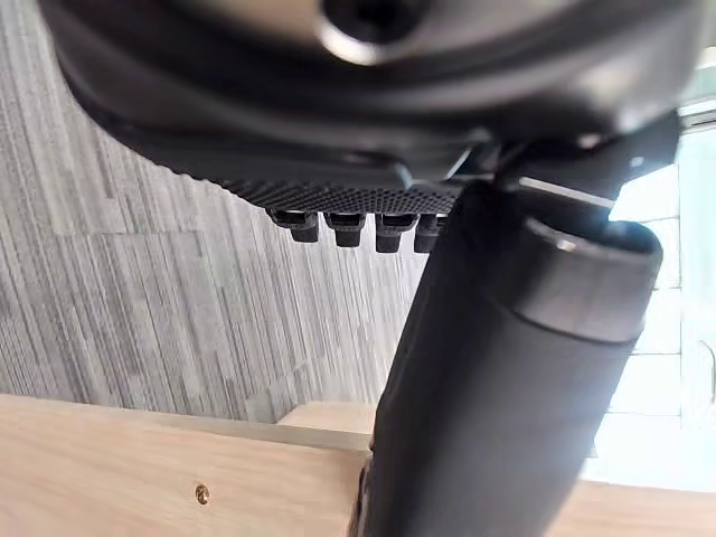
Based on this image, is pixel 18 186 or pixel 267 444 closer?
pixel 267 444

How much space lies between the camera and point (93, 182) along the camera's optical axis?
0.658 metres

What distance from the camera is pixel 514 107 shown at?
1.71 inches

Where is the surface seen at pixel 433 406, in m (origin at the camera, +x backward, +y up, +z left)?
(-0.062, -0.022, -0.012)

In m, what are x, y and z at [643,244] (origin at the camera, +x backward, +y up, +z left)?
(-0.050, 0.006, -0.041)

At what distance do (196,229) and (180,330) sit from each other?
0.258m

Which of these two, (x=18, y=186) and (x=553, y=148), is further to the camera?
(x=18, y=186)

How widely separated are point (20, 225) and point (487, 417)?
0.806 m

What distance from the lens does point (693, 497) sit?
0.368 ft

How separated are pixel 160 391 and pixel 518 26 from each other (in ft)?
2.967

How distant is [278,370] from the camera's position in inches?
42.43

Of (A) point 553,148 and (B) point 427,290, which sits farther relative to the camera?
(B) point 427,290

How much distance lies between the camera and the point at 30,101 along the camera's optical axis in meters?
0.574

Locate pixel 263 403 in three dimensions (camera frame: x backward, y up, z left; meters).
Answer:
(-1.012, -0.357, 0.328)

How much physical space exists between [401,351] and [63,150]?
2.752 feet

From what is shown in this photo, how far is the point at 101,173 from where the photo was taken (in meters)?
0.671

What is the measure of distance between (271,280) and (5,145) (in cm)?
65.0

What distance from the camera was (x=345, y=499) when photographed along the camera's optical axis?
128mm

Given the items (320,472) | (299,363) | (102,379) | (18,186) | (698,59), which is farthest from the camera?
(299,363)

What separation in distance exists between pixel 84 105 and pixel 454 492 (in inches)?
3.64

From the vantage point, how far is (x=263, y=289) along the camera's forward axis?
3.430 feet

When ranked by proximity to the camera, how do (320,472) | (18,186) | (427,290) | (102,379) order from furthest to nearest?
(102,379) → (18,186) → (320,472) → (427,290)

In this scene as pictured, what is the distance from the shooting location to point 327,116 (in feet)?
0.147
